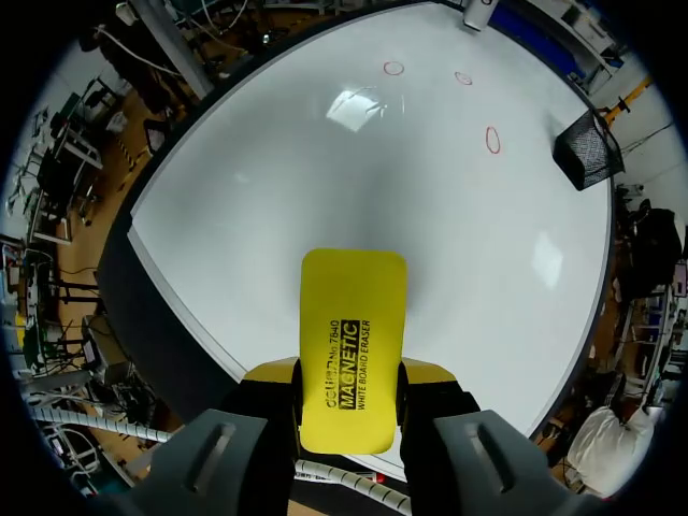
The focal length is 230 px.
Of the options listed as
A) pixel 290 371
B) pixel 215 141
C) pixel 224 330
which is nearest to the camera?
pixel 290 371

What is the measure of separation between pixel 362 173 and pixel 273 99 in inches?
5.97

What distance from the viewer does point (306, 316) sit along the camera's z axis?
94 millimetres

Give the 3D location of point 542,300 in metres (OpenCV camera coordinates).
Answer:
(0.203, 0.040, 0.173)

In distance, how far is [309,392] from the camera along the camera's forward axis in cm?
8.8

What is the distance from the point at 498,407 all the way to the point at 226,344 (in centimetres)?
27.6

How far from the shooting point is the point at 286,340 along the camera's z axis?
17.3 centimetres

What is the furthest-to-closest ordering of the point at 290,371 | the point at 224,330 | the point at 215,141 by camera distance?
the point at 215,141 > the point at 224,330 > the point at 290,371

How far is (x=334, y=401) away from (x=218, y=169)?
231mm

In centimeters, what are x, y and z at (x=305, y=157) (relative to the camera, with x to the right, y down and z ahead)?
(-4.1, -9.8, 19.2)

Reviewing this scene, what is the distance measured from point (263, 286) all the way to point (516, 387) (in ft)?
0.889

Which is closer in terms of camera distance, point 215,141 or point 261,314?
point 261,314

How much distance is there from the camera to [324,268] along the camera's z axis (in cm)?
9.7

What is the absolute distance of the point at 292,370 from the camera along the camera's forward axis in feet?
0.277

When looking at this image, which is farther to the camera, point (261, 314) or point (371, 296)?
point (261, 314)

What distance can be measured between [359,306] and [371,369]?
28mm

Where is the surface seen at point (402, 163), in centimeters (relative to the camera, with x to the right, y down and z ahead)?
(4.9, -9.1, 19.0)

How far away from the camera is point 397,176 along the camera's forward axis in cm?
18.8

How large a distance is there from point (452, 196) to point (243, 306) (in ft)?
0.686

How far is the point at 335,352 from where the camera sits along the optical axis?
0.091 m

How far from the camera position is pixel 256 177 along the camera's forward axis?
191 millimetres

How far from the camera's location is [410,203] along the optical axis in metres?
0.185

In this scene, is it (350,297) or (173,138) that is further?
(173,138)
